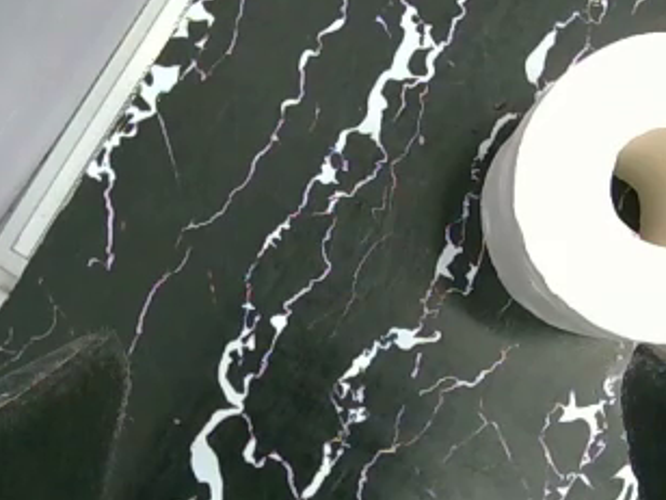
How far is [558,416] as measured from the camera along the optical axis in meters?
0.367

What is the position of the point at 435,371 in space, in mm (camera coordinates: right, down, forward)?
(45, 53, 372)

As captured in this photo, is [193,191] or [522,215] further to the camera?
[193,191]

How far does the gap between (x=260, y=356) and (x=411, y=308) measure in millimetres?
70

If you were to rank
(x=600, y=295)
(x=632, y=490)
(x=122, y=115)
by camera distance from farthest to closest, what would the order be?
(x=122, y=115) > (x=632, y=490) > (x=600, y=295)

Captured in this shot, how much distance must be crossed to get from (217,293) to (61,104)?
12.1 cm

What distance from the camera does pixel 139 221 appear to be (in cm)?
38.3

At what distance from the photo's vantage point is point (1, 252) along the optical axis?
408mm

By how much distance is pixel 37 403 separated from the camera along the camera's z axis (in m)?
0.116

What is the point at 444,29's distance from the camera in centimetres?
38.2

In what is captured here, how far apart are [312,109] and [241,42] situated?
4.5cm

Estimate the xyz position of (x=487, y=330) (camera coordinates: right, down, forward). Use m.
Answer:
(0.068, 0.035, 0.372)

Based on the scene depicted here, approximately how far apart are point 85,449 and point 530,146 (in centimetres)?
18.7

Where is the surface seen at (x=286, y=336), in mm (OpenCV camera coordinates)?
(-20, 38, 376)

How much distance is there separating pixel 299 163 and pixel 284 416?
112 mm

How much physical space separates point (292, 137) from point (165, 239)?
7.3 cm

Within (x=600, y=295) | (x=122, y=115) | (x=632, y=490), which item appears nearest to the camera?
(x=600, y=295)

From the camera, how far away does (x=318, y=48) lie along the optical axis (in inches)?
15.13

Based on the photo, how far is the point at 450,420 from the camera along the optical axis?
14.57 inches

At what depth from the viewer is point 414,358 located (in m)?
0.373

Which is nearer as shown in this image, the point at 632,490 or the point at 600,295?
the point at 600,295

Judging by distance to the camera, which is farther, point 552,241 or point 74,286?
point 74,286

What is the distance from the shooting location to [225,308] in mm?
379
